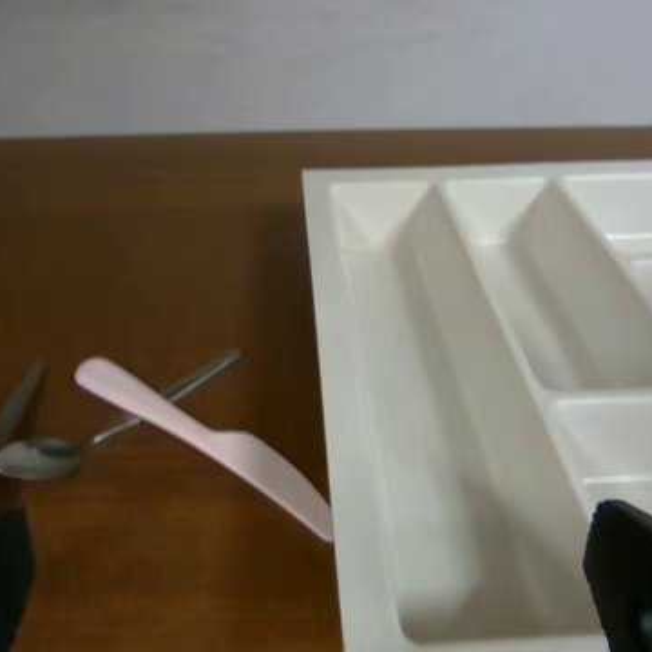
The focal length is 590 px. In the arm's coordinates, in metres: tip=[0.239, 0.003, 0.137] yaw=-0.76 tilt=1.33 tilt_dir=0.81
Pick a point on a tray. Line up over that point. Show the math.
Tray: pixel (604, 325)
Where the gripper would land: below the picture
Offset right in the picture ≈ 0.167 m
Offset up in the picture ≈ 0.207 m
Picture right, in the arm's axes = (cos(yaw), sin(yaw)) = (cos(-0.76), sin(-0.76)) = (0.725, -0.689)
Picture up, in the arm's axes = (-sin(yaw), cos(yaw)) = (0.689, 0.725)
Move = offset right · picture right + offset up · picture up = 0.167 · (0.725, -0.689) + 0.207 · (0.689, 0.725) = (0.264, 0.035) m
Goal = tip + move = (0.239, 0.003) + (0.264, 0.035) = (0.503, 0.038) m
Distance to move = √(0.264² + 0.035²) = 0.266 m
Lined up already (within 0.02 m)? 0.266 ≥ 0.02, so no
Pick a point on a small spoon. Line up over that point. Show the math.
Small spoon: pixel (44, 459)
Where the gripper would land: below the picture
Offset right in the picture ≈ -0.128 m
Offset up in the picture ≈ 0.122 m
Picture right, in the arm's axes = (cos(yaw), sin(yaw)) = (cos(-0.76), sin(-0.76)) = (0.725, -0.689)
Picture up, in the arm's axes = (-sin(yaw), cos(yaw)) = (0.689, 0.725)
Move = offset right · picture right + offset up · picture up = -0.128 · (0.725, -0.689) + 0.122 · (0.689, 0.725) = (-0.009, 0.177) m
Goal = tip + move = (0.239, 0.003) + (-0.009, 0.177) = (0.230, 0.180) m
Distance to move = √((-0.009)² + 0.177²) = 0.177 m
Lined up already (within 0.02 m)? 0.177 ≥ 0.02, so no
